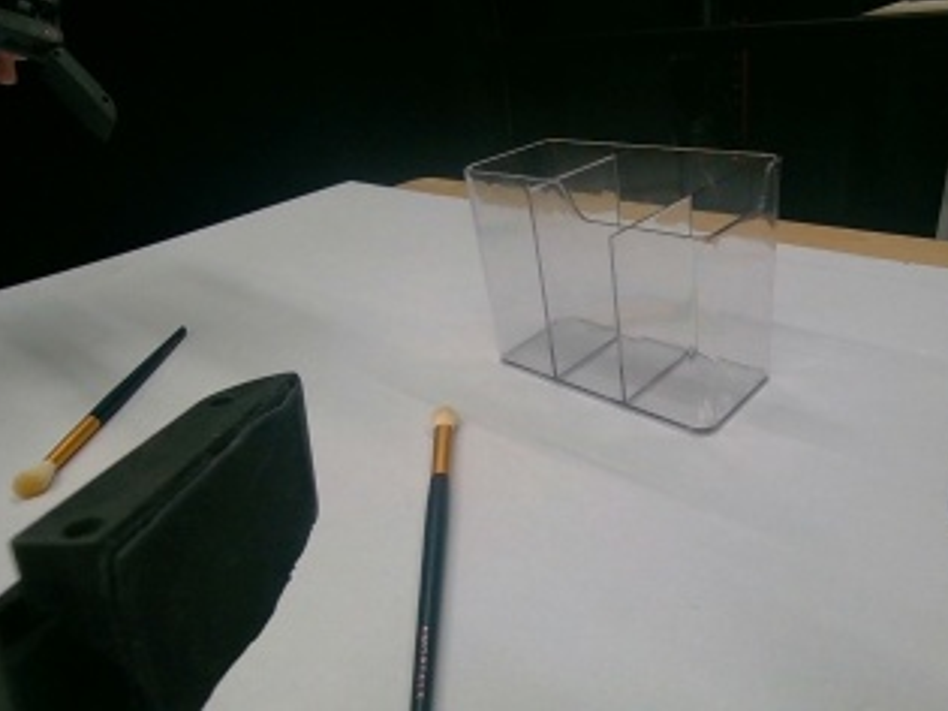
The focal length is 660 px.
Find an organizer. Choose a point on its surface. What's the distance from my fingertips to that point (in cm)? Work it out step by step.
Where the fingertips would meet: at (622, 387), depth ≈ 11.2 cm
Organizer: at (627, 242), depth ≈ 25.0 cm
Forward = object depth − fingertip depth = 25.0 − 11.2 = 13.8 cm
Right of the fingertips ≈ 1.3 cm
Down from the fingertips ≈ -4.7 cm
Straight-line distance = √(forward² + right² + down²) = √(13.8² + 1.3² + (-4.7)²) = 14.6 cm
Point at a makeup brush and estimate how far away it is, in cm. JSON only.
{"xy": [34, 480], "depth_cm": 28.1}
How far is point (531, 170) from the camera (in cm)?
32.2
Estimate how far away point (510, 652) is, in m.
0.192
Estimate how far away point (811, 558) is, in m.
0.211
